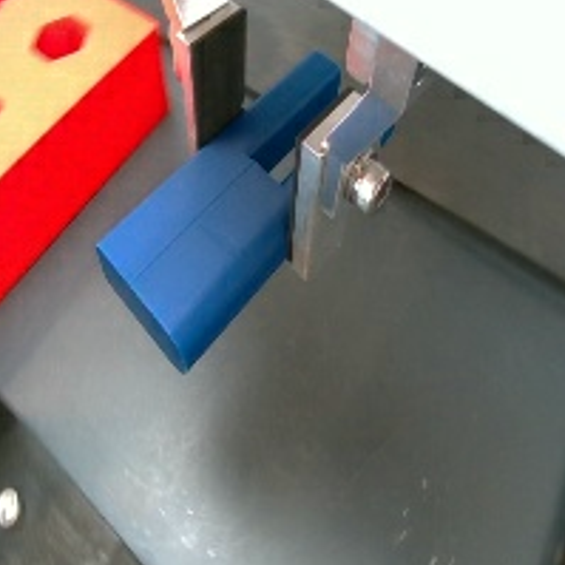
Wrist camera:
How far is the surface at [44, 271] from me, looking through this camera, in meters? Somewhere near 0.243 meters.
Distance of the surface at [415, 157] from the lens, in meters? The surface at [415, 157] sits about 0.263 meters away.
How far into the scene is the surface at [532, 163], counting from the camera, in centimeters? The surface at [532, 163] sits about 23.9 centimeters away.
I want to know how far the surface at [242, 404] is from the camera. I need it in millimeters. I'd estimate 214 millimeters.
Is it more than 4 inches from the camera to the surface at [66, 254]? yes
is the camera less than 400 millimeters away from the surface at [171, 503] yes
